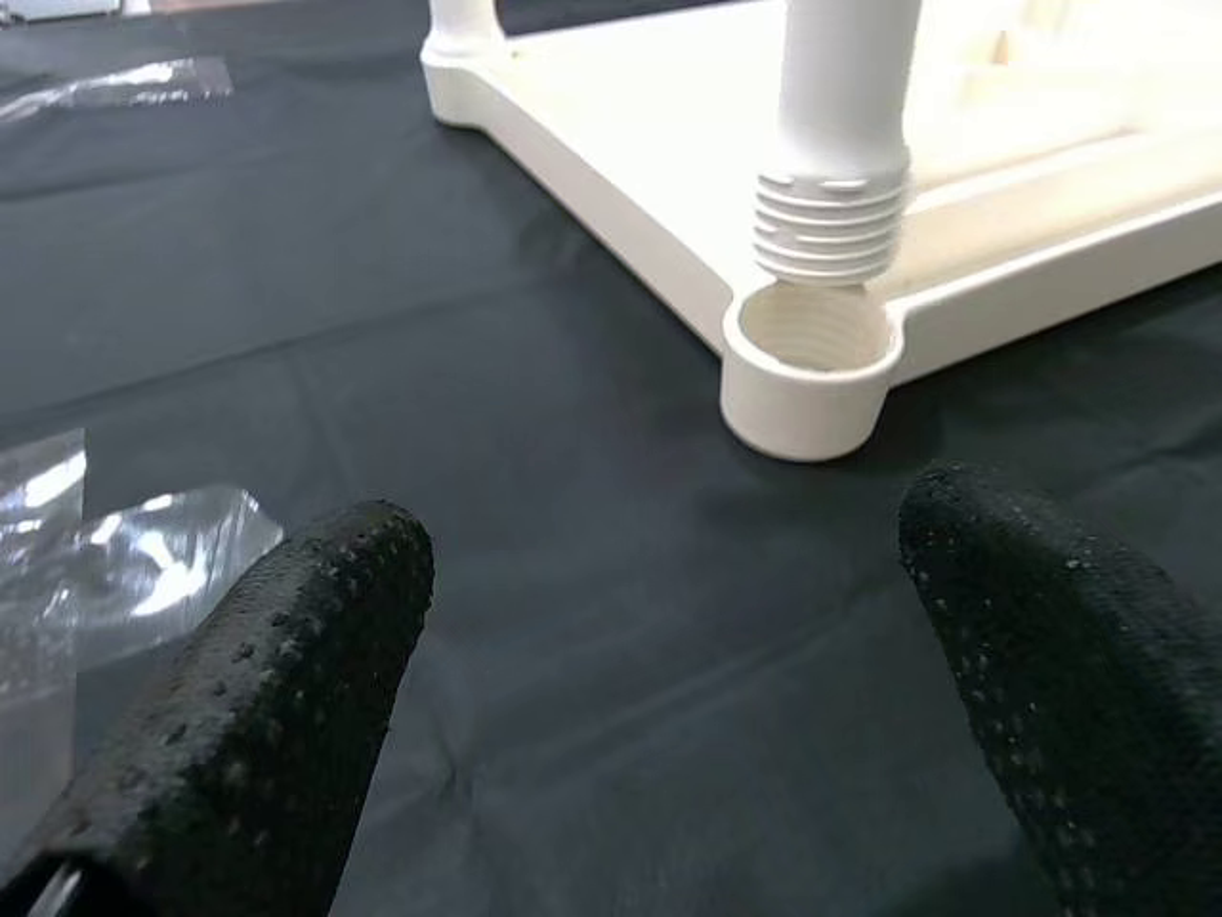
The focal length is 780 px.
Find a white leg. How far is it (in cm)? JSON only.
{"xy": [829, 211], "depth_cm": 21.9}
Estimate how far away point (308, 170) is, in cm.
40.9
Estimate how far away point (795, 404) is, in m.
0.226
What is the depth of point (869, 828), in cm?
15.9
